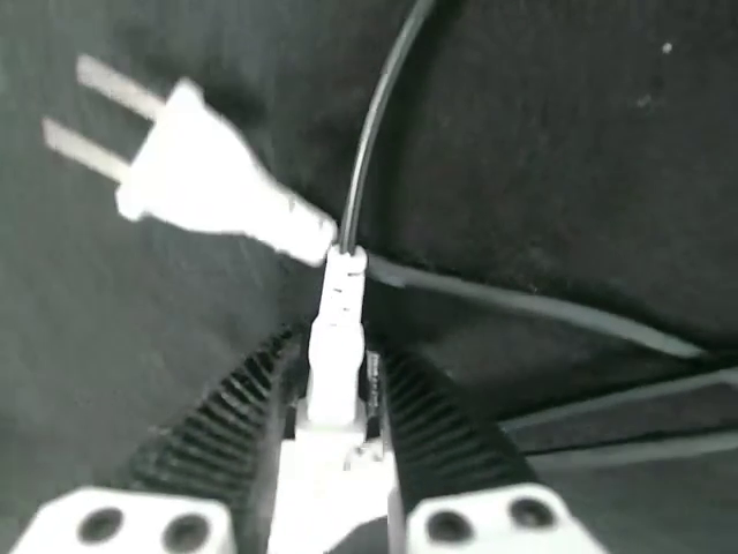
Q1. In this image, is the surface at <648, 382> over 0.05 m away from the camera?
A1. Yes

